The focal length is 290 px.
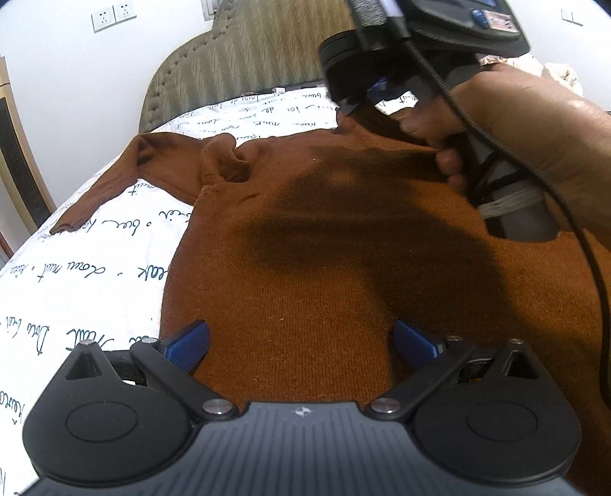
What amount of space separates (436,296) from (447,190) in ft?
0.41

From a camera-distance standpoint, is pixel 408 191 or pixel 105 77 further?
pixel 105 77

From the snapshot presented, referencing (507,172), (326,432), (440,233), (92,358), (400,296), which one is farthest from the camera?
(440,233)

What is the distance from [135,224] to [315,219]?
18.4 centimetres

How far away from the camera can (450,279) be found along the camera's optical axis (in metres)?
0.15

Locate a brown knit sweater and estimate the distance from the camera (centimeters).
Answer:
[325,244], 19.0 centimeters

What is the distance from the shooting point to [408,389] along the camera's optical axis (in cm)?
6.6

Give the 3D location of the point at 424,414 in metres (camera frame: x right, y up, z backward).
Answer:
(0.029, -0.038, -0.055)

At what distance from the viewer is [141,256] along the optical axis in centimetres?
21.7

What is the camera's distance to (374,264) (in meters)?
0.17

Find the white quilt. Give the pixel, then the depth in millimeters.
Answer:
(76,274), 200 millimeters

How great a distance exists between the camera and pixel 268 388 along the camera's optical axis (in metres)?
0.12

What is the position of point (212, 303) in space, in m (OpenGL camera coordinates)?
(-0.052, -0.030, -0.161)

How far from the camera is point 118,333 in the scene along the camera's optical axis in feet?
0.53

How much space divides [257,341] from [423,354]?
82mm

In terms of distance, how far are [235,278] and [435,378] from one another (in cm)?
13.4

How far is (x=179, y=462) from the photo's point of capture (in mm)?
41

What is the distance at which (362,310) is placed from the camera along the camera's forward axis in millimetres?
148

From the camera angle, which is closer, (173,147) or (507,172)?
(507,172)
